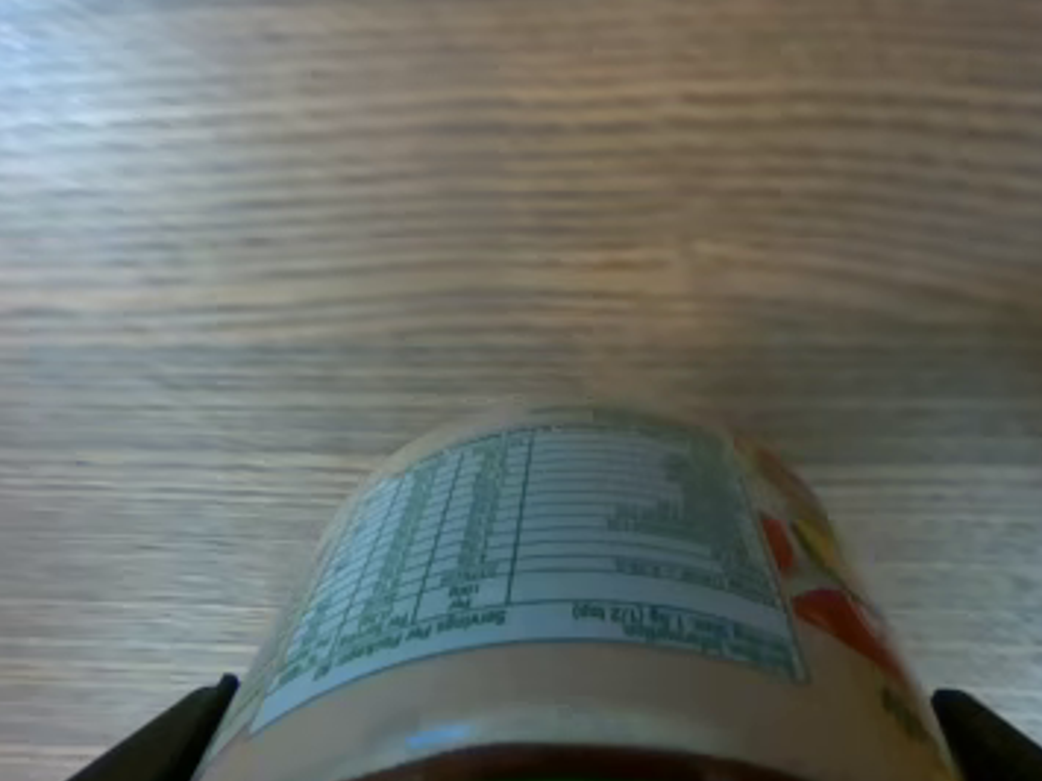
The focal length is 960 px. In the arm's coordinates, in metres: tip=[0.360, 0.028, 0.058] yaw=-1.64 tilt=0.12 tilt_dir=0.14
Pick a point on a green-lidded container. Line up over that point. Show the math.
Green-lidded container: pixel (576, 717)
Spot straight below the gripper: (595, 469)
Offset right in the picture: about 0.000 m
Offset up in the picture: about 0.024 m (measured parallel to the ground, though from here the point appears below the landing spot)
Picture right, in the arm's axes = (cos(yaw), sin(yaw)) = (cos(-1.64), sin(-1.64)) = (-0.069, -0.998)
Picture up, in the arm's axes = (-sin(yaw), cos(yaw)) = (0.998, -0.069)
Move = offset right * picture right + offset up * picture up = 0.000 * (-0.069, -0.998) + 0.024 * (0.998, -0.069) = (0.024, -0.002) m
New position = tip + move = (0.360, 0.028) + (0.024, -0.002) = (0.384, 0.026) m
Length of the move = sqrt(0.024^2 + (-0.002)^2) = 0.024 m
Lined up already (within 0.02 m)? 0.024 >= 0.02, so no
